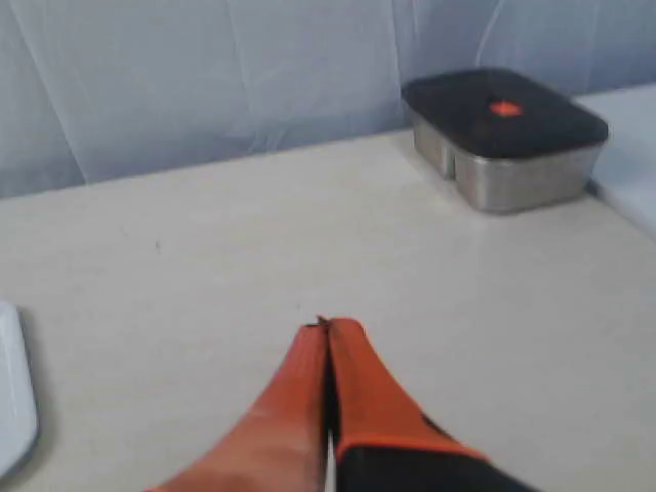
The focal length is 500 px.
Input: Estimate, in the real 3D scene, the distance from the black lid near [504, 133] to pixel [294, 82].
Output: 30.5 centimeters
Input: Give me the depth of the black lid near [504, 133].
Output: 52.3 centimeters
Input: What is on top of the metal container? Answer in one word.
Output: Lid
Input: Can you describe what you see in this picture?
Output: My orange gripper fingers are over a pale tabletop, with a metal container with a black lid at the back right, part of a white object at the left edge, and a grey-blue sheet behind.
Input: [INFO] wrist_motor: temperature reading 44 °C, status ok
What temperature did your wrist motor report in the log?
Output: 44 °C
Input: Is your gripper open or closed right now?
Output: It is closed.
